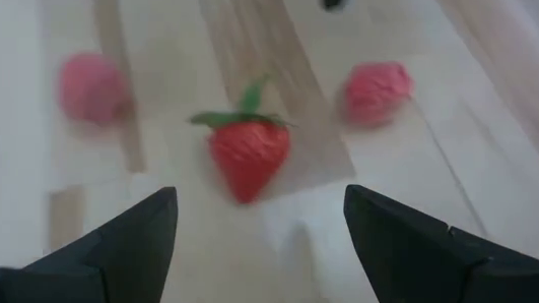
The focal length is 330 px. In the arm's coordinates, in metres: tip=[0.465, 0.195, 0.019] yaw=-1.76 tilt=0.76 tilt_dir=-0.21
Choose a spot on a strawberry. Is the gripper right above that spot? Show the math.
Strawberry: pixel (248, 140)
Where the gripper would land: (253, 215)
Offset right in the picture ~ -0.004 m
Offset up in the picture ~ 0.022 m
Picture right, in the arm's axes = (cos(yaw), sin(yaw)) = (cos(-1.76), sin(-1.76)) = (-0.188, -0.982)
Picture up, in the arm's axes = (-sin(yaw), cos(yaw)) = (0.982, -0.188)
Move = offset right * picture right + offset up * picture up = -0.004 * (-0.188, -0.982) + 0.022 * (0.982, -0.188) = (0.022, 0.000) m
Target = tip + move = (0.465, 0.195) + (0.022, 0.000) = (0.487, 0.195) m
Distance to move = sqrt(0.022**2 + 0.000**2) = 0.022 m
Lined up (within 0.02 m)? 0.022 >= 0.02, so no
